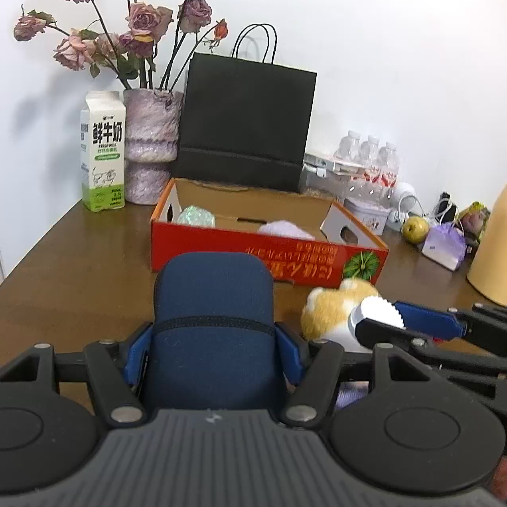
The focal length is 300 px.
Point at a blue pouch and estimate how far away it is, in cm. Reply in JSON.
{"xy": [214, 308], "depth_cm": 14.0}
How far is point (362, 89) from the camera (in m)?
0.60
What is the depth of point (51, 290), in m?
0.32
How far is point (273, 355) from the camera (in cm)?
12.5
